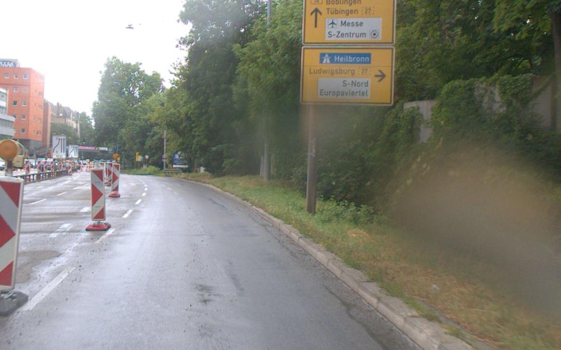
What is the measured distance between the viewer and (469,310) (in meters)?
7.46

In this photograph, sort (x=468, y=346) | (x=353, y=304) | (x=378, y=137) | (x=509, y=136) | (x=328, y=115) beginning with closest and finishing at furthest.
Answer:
(x=468, y=346), (x=353, y=304), (x=509, y=136), (x=378, y=137), (x=328, y=115)

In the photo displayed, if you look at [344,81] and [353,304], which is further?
[344,81]

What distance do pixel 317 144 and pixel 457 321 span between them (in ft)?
77.7

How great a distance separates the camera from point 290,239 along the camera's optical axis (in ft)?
49.0

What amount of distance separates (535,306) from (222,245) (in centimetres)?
691

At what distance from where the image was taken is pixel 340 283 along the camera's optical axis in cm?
986

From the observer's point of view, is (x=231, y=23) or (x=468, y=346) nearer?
(x=468, y=346)

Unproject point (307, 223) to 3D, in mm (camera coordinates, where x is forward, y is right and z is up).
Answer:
(16520, 563, -963)

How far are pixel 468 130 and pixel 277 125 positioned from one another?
533 inches

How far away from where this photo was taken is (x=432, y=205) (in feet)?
52.7

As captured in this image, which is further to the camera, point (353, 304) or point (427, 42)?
point (427, 42)

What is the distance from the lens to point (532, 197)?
14.7 meters

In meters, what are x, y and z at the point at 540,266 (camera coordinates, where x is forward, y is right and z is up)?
(14.16, 4.59, -1.55)

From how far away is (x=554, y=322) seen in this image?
703 cm

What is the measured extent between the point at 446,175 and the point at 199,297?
9.47 m

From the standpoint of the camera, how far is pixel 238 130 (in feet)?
154

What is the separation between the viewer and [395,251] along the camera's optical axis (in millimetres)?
12537

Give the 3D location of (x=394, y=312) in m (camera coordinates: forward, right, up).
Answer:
(7.74, 1.11, -1.28)

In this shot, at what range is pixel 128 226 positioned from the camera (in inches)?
662

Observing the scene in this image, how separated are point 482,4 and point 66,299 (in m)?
20.8

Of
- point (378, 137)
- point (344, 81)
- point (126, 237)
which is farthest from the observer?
point (378, 137)

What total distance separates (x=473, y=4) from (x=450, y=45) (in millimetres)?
3970
